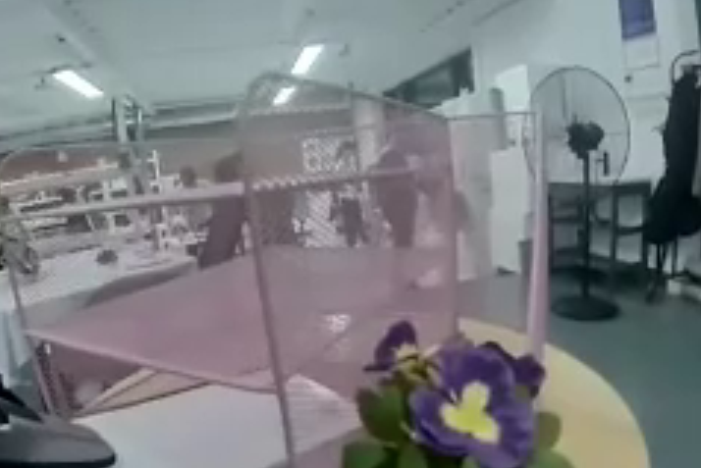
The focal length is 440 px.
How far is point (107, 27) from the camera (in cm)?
341.3
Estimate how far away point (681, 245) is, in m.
2.449
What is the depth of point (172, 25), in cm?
364.1
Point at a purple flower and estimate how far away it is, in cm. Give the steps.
Location: (478, 416)
Edge pixels: (428, 388), (534, 426)
Span in the image = √((534 - 428)² + (426 - 388)²) = 113 px
True span ≈ 5.2 cm
Depth = focal length × true span / span in the image = 440 × 5.2 / 113 = 20.2 cm
